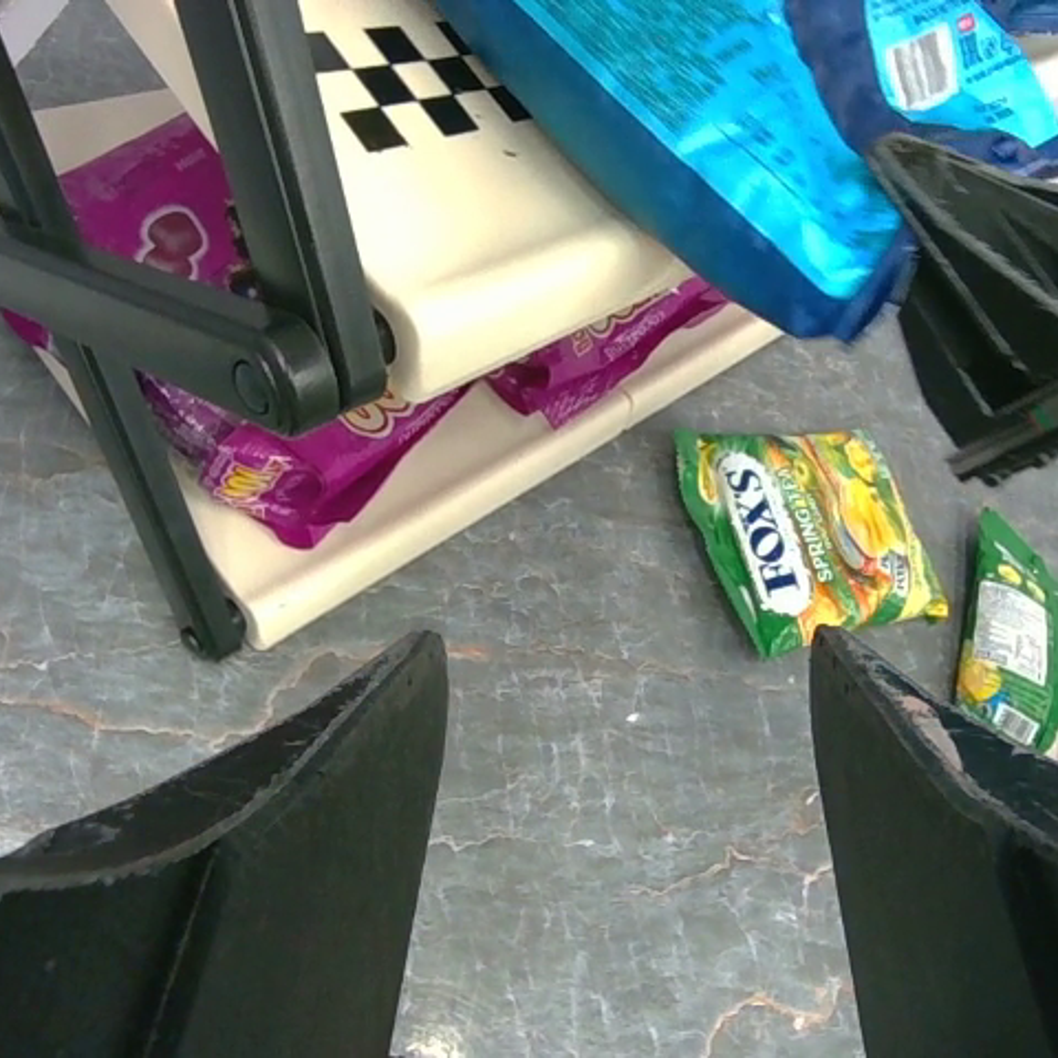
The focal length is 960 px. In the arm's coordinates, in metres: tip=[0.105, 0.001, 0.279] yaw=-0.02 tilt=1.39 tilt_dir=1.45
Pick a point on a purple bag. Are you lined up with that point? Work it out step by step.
Purple bag: pixel (150, 197)
Where the gripper would land, going straight down: (284, 871)
Gap right in the picture ≈ -0.100 m
Gap up in the picture ≈ 0.225 m
Picture right, in the arm's axes = (cos(yaw), sin(yaw)) = (cos(-0.02), sin(-0.02)) = (1.000, -0.020)
Picture up, in the arm's axes = (-sin(yaw), cos(yaw)) = (0.020, 1.000)
Move = gap right · picture right + gap up · picture up = -0.100 · (1.000, -0.020) + 0.225 · (0.020, 1.000) = (-0.096, 0.227) m
Target = tip + move = (0.105, 0.001) + (-0.096, 0.227) = (0.009, 0.228) m
Distance to move = √((-0.096)² + 0.227²) = 0.246 m
Lined up (within 0.02 m)? 0.246 ≥ 0.02, so no
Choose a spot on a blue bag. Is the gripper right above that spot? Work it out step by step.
Blue bag: pixel (671, 89)
Where the gripper would land, going straight down: (284, 871)
Gap right in the picture ≈ 0.019 m
Gap up in the picture ≈ 0.154 m
Picture right, in the arm's axes = (cos(yaw), sin(yaw)) = (cos(-0.02), sin(-0.02)) = (1.000, -0.020)
Picture up, in the arm's axes = (-sin(yaw), cos(yaw)) = (0.020, 1.000)
Move = gap right · picture right + gap up · picture up = 0.019 · (1.000, -0.020) + 0.154 · (0.020, 1.000) = (0.022, 0.154) m
Target = tip + move = (0.105, 0.001) + (0.022, 0.154) = (0.127, 0.155) m
Distance to move = √(0.022² + 0.154²) = 0.156 m
Lined up (within 0.02 m)? 0.156 ≥ 0.02, so no
